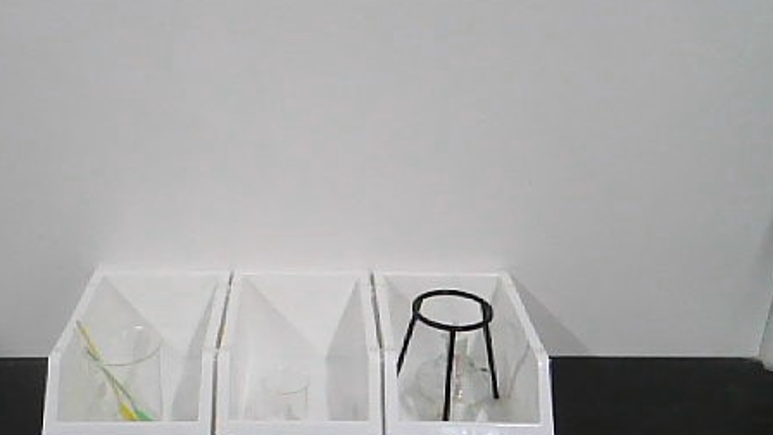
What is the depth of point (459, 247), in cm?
95.5
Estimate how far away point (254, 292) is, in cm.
96.7
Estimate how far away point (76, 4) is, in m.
0.855
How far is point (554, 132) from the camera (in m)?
0.901
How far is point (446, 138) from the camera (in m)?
0.902
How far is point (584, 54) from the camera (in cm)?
87.5
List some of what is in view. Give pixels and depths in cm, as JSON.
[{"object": "clear glass flask", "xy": [466, 365], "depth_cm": 86.6}, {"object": "small clear glass beaker", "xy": [287, 387], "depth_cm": 92.9}]
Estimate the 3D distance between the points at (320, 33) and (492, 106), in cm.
19.5
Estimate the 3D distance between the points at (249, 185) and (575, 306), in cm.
40.2
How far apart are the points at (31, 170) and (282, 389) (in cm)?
36.1
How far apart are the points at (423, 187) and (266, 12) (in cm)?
24.7
